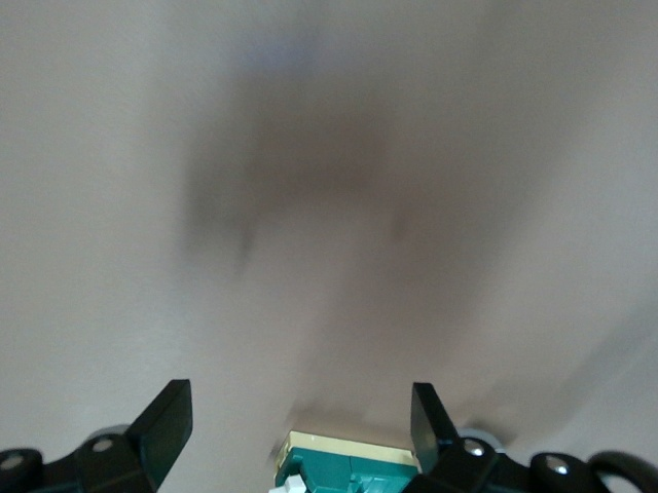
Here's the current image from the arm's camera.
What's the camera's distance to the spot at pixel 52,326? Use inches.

Approx. 10.2 in.

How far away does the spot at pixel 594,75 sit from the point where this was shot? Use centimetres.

Approx. 22.6 cm.

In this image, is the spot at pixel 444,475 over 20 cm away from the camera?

No.

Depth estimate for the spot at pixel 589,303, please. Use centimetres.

Approx. 30.7 cm.

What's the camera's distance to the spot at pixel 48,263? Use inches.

Approx. 9.4 in.

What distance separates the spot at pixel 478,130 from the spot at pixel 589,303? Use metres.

Approx. 0.177 m.

